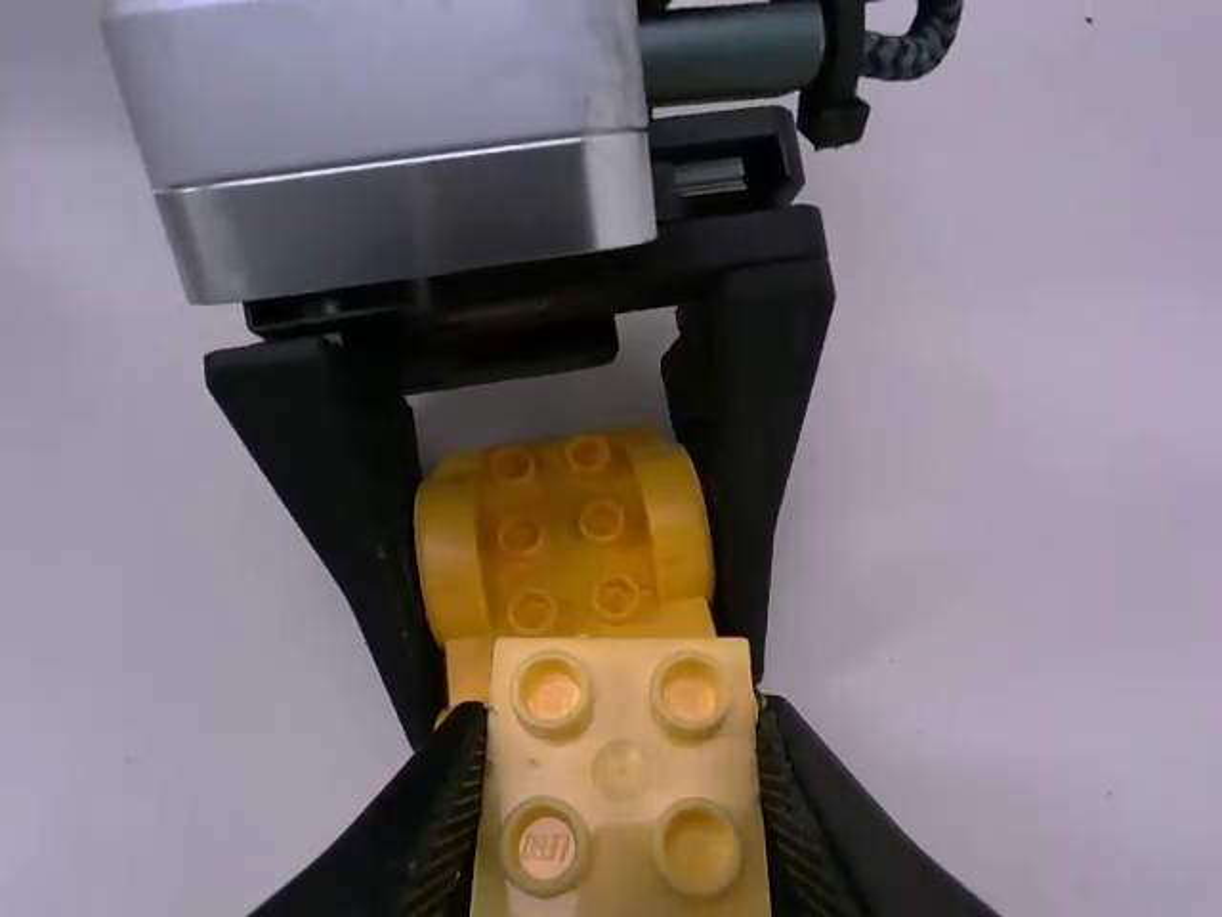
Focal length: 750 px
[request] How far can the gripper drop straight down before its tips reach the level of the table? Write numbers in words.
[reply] Six centimetres
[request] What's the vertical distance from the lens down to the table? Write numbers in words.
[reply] Sixteen centimetres
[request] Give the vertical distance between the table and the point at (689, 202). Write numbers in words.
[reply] Eight centimetres
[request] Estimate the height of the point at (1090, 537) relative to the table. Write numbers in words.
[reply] Zero centimetres
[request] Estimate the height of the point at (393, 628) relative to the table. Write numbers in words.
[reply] Four centimetres
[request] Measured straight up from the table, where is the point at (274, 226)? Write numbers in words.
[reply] Ten centimetres
